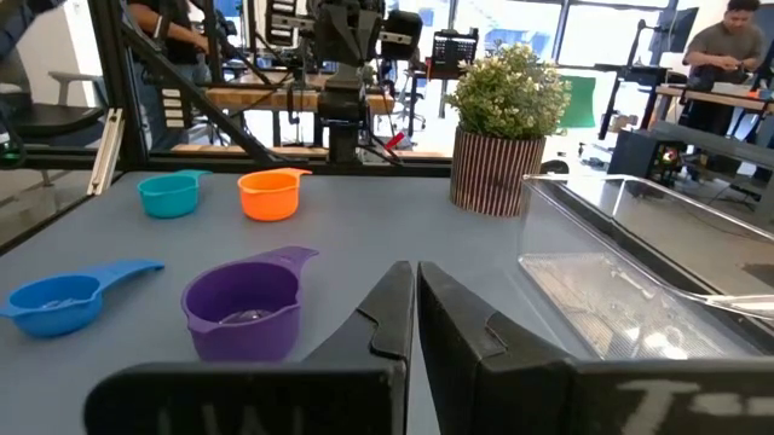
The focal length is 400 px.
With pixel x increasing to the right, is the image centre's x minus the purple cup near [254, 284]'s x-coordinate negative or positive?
positive
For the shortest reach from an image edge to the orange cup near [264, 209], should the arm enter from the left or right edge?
left
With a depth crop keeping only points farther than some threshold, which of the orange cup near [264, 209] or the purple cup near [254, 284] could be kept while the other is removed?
the orange cup
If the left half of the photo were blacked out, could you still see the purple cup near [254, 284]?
no
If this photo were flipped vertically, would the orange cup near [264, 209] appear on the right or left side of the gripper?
left
